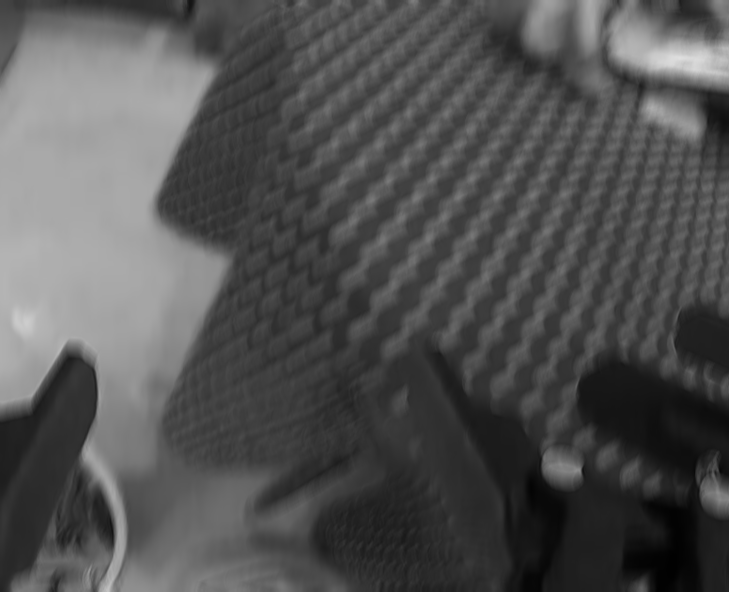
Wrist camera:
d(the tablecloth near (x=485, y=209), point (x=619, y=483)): 10.9 centimeters
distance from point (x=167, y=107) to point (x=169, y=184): 76.2 centimeters
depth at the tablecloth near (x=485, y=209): 20.7 centimeters
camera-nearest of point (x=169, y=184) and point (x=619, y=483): Point (x=619, y=483)
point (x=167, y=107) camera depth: 103.8 centimeters
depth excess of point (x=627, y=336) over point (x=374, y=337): 2.6 centimeters
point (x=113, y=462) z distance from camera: 75.4 centimeters
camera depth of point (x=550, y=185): 22.2 centimeters
